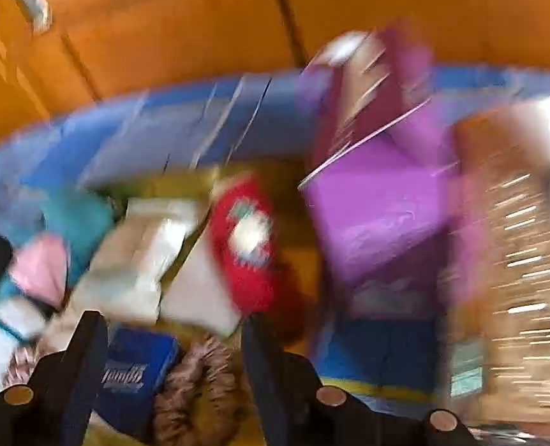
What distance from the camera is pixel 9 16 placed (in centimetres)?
92.5

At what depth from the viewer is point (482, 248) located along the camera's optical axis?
138 millimetres

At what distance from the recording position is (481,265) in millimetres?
134

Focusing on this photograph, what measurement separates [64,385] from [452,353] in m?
0.122

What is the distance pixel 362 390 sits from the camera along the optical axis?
0.204 metres

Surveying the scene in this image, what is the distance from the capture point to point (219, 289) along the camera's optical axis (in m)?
0.260

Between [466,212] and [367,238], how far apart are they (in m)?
0.048

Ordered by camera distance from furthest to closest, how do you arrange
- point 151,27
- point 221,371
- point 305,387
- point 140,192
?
point 151,27, point 140,192, point 221,371, point 305,387

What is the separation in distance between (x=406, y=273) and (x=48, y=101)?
0.767 m

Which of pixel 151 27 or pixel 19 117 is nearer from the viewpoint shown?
pixel 151 27

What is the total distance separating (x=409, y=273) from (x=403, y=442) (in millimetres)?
126

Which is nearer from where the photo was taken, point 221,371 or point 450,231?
point 450,231

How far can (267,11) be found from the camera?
0.450 meters

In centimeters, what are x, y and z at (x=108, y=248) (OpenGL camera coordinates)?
(-13.3, -2.1, -29.5)

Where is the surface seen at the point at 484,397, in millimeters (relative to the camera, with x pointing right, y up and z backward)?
(71, -54, -104)

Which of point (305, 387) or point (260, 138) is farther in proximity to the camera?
point (260, 138)

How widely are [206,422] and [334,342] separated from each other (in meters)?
0.088

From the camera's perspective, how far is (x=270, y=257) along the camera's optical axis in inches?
9.86

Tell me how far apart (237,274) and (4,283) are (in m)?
0.217

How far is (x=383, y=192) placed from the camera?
0.515 feet

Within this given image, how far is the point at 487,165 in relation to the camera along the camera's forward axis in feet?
0.531

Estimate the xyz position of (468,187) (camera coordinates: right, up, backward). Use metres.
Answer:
(0.088, 0.015, -0.161)

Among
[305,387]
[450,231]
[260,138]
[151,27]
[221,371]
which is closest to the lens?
[305,387]
